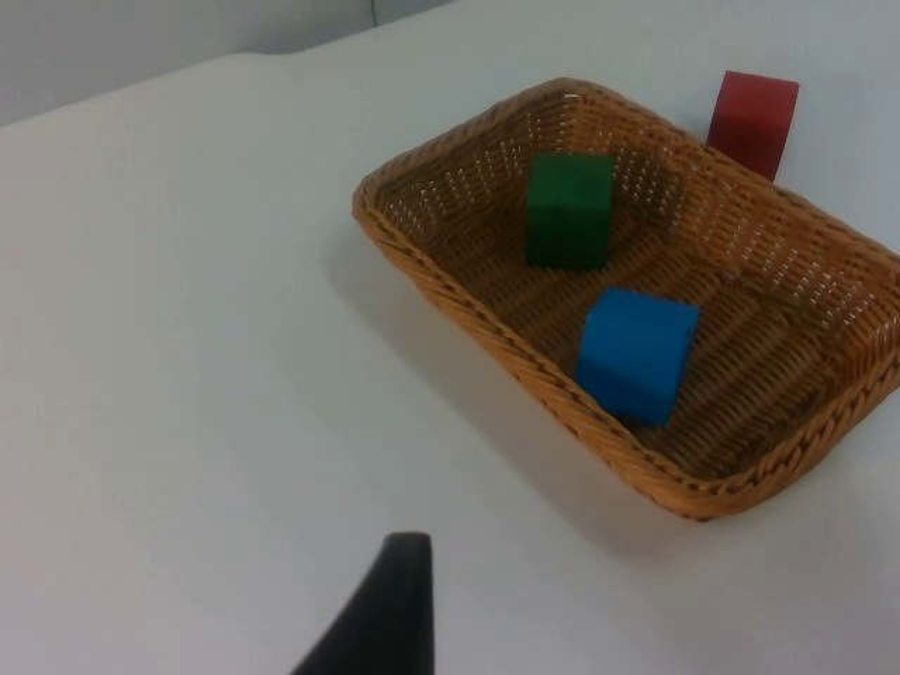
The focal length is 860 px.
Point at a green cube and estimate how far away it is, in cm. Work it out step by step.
Location: (570, 189)
Opposite edges: (566, 267), (571, 155)
Size in the image = √((571 − 566)² + (267 − 155)²) = 112 px
Real size ≈ 6.8 cm
Distance from the camera = focal length × real size / size in the image = 860 × 6.8 / 112 = 52.2 cm
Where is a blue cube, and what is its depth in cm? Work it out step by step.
Location: (636, 343)
Opposite edges: (582, 342), (684, 368)
Size in the image = √((684 − 582)² + (368 − 342)²) = 105 px
Real size ≈ 5.1 cm
Distance from the camera = focal length × real size / size in the image = 860 × 5.1 / 105 = 41.8 cm
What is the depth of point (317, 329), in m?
0.527
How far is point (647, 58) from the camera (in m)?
0.703
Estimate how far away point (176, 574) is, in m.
0.427
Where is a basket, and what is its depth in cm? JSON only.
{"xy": [795, 357], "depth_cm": 48.5}
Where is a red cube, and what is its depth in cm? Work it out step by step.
Location: (754, 106)
Opposite edges: (715, 113), (788, 132)
Size in the image = √((788 − 715)² + (132 − 113)²) = 75 px
Real size ≈ 4.8 cm
Distance from the camera = focal length × real size / size in the image = 860 × 4.8 / 75 = 55.0 cm
